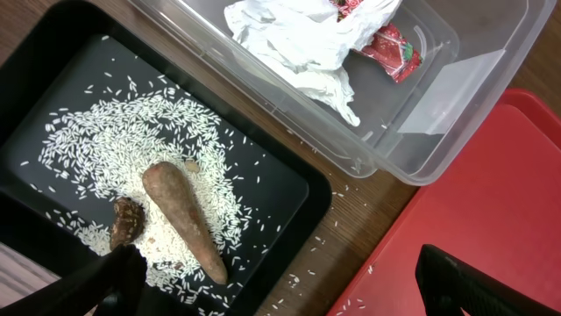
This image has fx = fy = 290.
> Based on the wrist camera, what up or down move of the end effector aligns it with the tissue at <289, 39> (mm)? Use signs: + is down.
-56
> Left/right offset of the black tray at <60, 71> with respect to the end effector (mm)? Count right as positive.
-194
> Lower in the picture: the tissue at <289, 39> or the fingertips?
the fingertips
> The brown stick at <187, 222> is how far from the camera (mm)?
241
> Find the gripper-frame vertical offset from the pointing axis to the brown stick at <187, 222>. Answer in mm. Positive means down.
82
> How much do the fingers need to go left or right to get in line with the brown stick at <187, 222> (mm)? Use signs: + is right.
-79
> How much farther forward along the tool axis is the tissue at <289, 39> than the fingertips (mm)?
203
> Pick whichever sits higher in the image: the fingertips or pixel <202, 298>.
the fingertips
